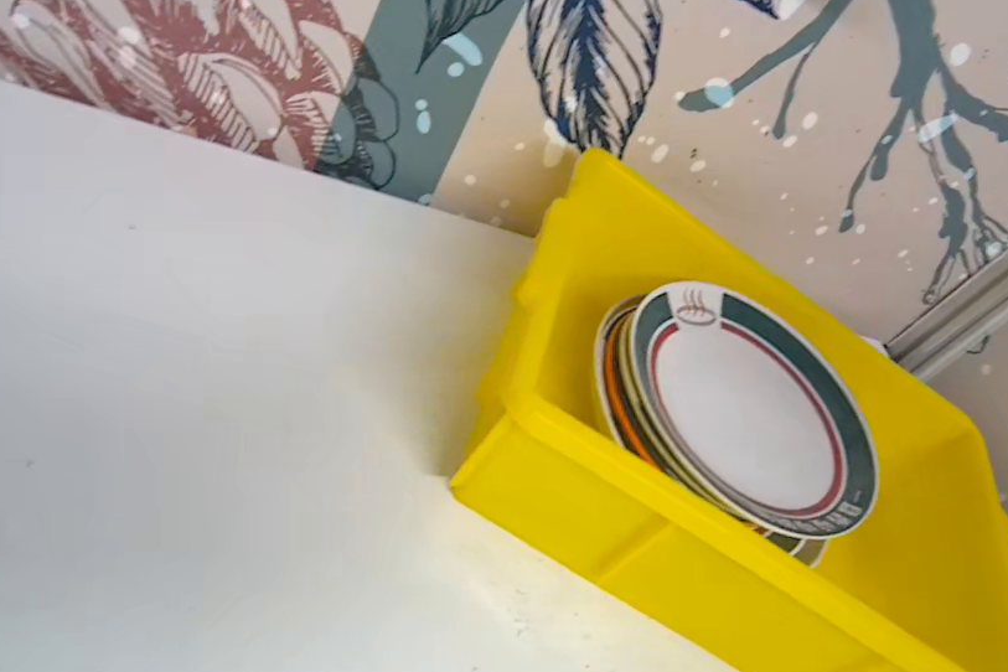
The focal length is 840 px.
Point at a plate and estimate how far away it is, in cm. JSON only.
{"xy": [756, 417], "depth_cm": 53.8}
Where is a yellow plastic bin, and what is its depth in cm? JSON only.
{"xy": [888, 639], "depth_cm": 43.5}
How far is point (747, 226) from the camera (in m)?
0.721
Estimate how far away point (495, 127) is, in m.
0.585
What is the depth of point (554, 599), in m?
0.458
